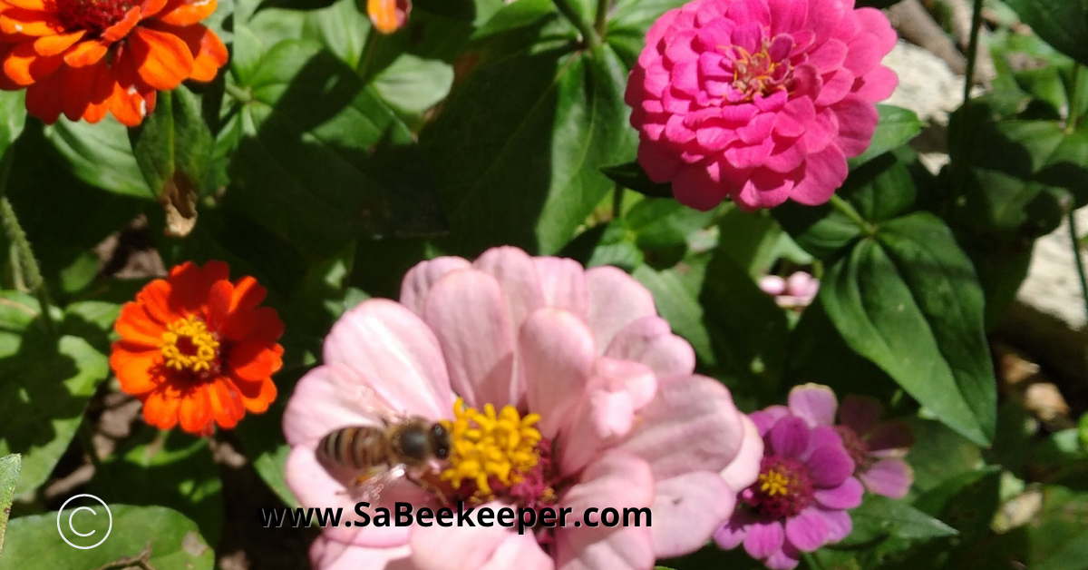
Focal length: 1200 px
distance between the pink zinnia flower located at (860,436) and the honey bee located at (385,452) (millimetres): 88
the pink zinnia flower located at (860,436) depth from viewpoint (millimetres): 196
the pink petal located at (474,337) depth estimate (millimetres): 145
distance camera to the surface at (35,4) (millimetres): 158
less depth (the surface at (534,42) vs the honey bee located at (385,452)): honey bee located at (385,452)
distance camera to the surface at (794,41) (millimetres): 162
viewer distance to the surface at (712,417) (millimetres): 133
